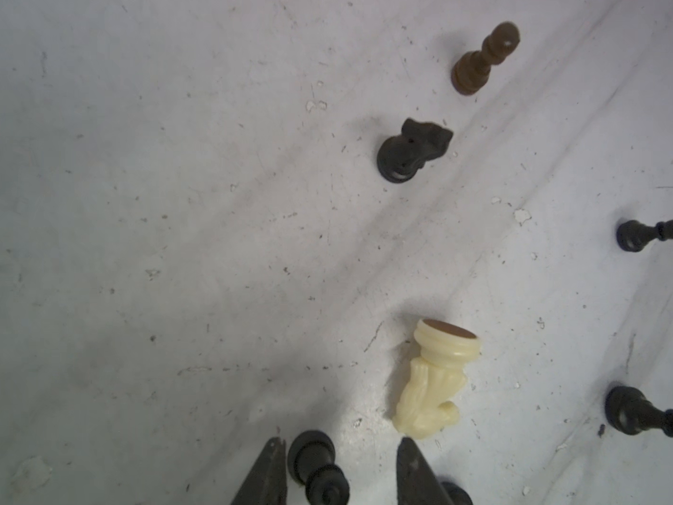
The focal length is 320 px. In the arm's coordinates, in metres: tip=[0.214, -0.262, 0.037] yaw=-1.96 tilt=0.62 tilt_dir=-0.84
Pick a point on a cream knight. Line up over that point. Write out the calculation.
Cream knight: at (435, 379)
Going straight down, the gripper lands at: (317, 427)
Gap right in the picture ≈ 0.041 m
Gap up in the picture ≈ 0.016 m
Picture right, in the arm's axes = (cos(yaw), sin(yaw)) = (cos(-1.96), sin(-1.96)) = (-0.379, -0.925)
Picture up, in the arm's axes = (-sin(yaw), cos(yaw)) = (0.925, -0.379)
Move = gap right × picture right + gap up × picture up = 0.041 × (-0.379, -0.925) + 0.016 × (0.925, -0.379) = (-0.001, -0.044) m
Target = tip + move = (0.214, -0.262) + (-0.001, -0.044) = (0.213, -0.306) m
Distance to move = √((-0.001)² + (-0.044)²) = 0.044 m
Already lined up (within 0.02 m)? 0.044 ≥ 0.02, so no
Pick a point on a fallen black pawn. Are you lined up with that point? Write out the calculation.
Fallen black pawn: at (316, 473)
Going straight down, the gripper lands at: (317, 427)
Gap right in the picture ≈ -0.003 m
Gap up in the picture ≈ -0.008 m
Picture right, in the arm's axes = (cos(yaw), sin(yaw)) = (cos(-1.96), sin(-1.96)) = (-0.379, -0.925)
Picture up, in the arm's axes = (-sin(yaw), cos(yaw)) = (0.925, -0.379)
Move = gap right × picture right + gap up × picture up = -0.003 × (-0.379, -0.925) + (-0.008) × (0.925, -0.379) = (-0.006, 0.006) m
Target = tip + move = (0.214, -0.262) + (-0.006, 0.006) = (0.208, -0.256) m
Distance to move = √((-0.006)² + 0.006²) = 0.008 m
Lined up (within 0.02 m)? 0.008 < 0.02, so yes
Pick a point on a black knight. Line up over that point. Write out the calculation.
Black knight: at (412, 151)
Going straight down, the gripper lands at: (317, 427)
Gap right in the picture ≈ 0.032 m
Gap up in the picture ≈ 0.092 m
Picture right, in the arm's axes = (cos(yaw), sin(yaw)) = (cos(-1.96), sin(-1.96)) = (-0.379, -0.925)
Picture up, in the arm's axes = (-sin(yaw), cos(yaw)) = (0.925, -0.379)
Move = gap right × picture right + gap up × picture up = 0.032 × (-0.379, -0.925) + 0.092 × (0.925, -0.379) = (0.073, -0.064) m
Target = tip + move = (0.214, -0.262) + (0.073, -0.064) = (0.287, -0.326) m
Distance to move = √(0.073² + (-0.064)²) = 0.097 m
Already lined up (within 0.02 m)? 0.097 ≥ 0.02, so no
